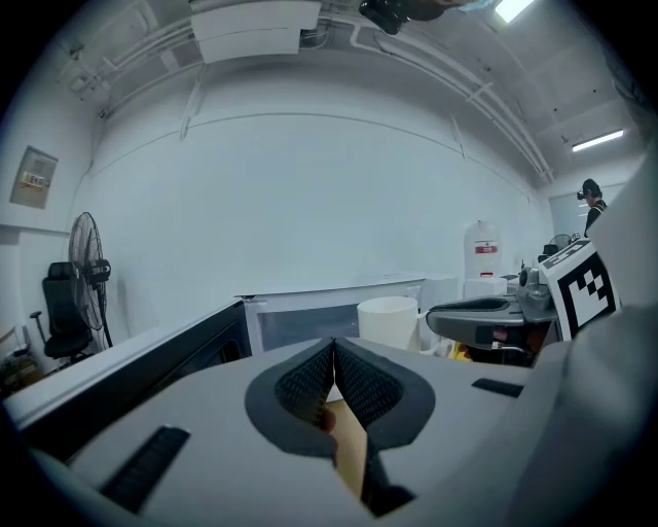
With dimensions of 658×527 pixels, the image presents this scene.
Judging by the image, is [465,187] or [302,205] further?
[465,187]

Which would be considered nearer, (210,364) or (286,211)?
(210,364)

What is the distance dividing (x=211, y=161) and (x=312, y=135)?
2.299 ft

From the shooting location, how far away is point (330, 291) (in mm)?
243

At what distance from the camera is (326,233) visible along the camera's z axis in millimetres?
917

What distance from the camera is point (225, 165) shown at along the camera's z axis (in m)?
0.79

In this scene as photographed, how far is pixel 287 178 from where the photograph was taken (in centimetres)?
86.7

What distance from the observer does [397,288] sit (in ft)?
0.90

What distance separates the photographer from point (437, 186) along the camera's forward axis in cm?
108.0

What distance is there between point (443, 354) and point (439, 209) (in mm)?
1220

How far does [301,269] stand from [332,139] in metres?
0.92

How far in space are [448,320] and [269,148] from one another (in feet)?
3.89

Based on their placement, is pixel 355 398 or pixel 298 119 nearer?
pixel 355 398

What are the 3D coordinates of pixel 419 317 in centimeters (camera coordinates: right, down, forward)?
(11.2, 6.9, 17.3)

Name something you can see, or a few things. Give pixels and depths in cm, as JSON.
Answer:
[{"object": "cup", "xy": [389, 321], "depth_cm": 16.4}]

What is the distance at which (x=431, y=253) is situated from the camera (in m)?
1.06

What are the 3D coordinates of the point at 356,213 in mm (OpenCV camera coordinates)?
(164, -311, 949)

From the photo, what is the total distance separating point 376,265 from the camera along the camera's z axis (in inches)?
38.52
